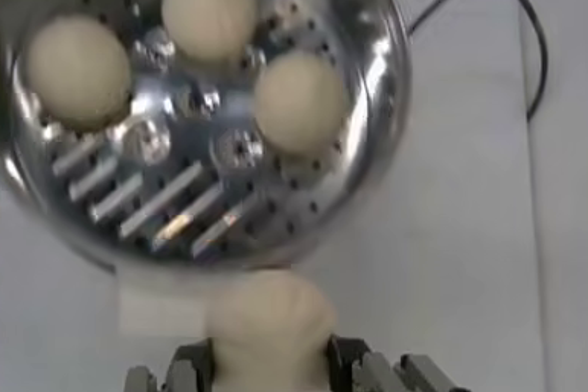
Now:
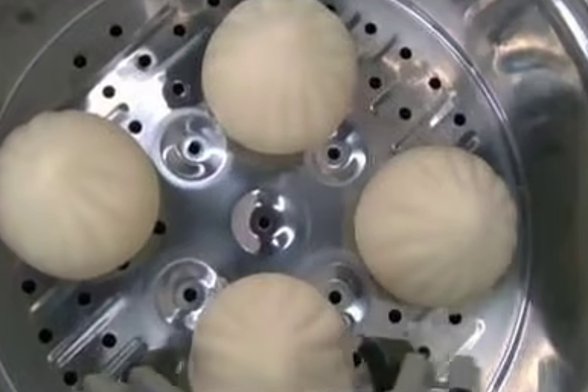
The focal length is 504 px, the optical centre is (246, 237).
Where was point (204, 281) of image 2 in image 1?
[156, 132]
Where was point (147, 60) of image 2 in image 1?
[128, 0]
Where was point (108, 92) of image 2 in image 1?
[103, 19]
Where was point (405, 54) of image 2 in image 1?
[293, 8]
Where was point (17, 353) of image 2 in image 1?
[36, 166]
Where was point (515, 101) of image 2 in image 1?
[350, 32]
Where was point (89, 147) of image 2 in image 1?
[91, 35]
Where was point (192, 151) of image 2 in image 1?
[154, 56]
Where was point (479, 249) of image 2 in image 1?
[315, 103]
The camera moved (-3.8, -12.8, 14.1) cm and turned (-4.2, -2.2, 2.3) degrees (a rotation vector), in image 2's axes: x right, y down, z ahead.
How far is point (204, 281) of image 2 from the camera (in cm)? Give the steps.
Same point in image 1: (156, 132)
Lens distortion: small
Corrected for the turn = (156, 132) rotated by (4.2, 2.2, -2.3) degrees = (169, 97)
Parallax in y = 97 − 281 = -184 px
Pixels from centre = 97 − 237 = -140 px
Depth = (focal length × move down − pixels from centre × move ahead) ÷ parallax = (504 × (-12.8) − (-140) × 14.1) ÷ (-184) = (-6451.2 − (-1974)) ÷ (-184) = -4477.2 ÷ (-184) = 24.3 cm
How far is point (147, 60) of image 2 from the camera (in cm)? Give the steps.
Same point in image 1: (128, 0)
Lens distortion: small
Corrected for the turn = (128, 0) rotated by (4.2, 2.2, -2.3) degrees = (134, -40)
Parallax in y = -40 − 60 = -100 px
Pixels from centre = -40 − 237 = -277 px
Depth = (focal length × move down − pixels from centre × move ahead) ÷ parallax = (504 × (-12.8) − (-277) × 14.1) ÷ (-100) = (-6451.2 − (-3905.7)) ÷ (-100) = -2545.5 ÷ (-100) = 25.5 cm
